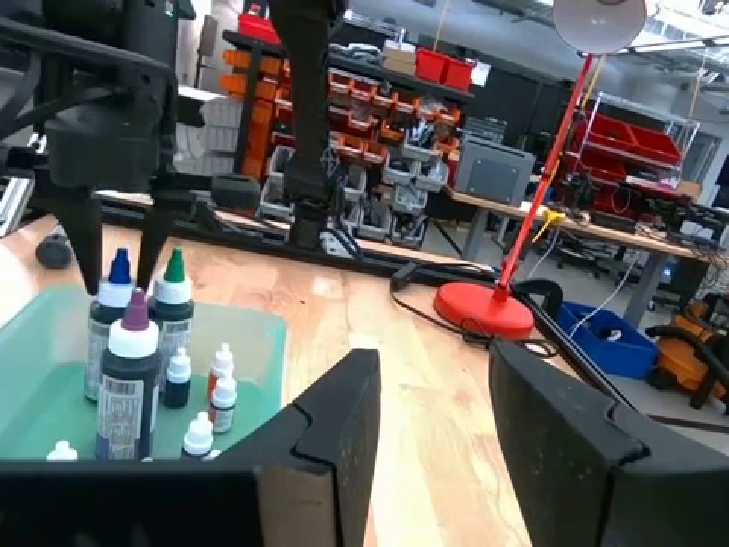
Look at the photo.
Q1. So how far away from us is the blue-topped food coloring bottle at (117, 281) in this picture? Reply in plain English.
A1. Estimated at 0.35 metres.

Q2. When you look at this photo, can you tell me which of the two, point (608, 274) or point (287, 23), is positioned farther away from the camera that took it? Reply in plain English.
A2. Probably point (608, 274).

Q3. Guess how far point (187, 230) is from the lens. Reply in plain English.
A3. Around 0.72 metres.

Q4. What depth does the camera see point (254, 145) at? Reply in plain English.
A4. Roughly 2.53 metres from the viewpoint.

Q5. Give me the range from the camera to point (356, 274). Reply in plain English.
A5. It's roughly 0.75 metres from the lens.

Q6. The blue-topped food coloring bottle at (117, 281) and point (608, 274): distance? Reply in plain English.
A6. Around 3.88 metres, point to point.

